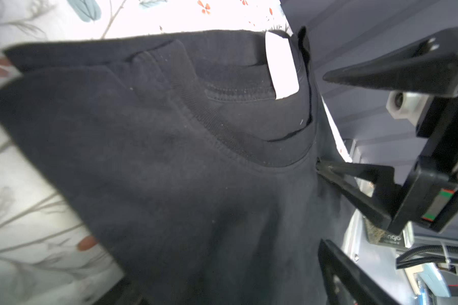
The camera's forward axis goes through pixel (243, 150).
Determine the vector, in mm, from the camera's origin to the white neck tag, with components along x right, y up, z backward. 30, 69, -143
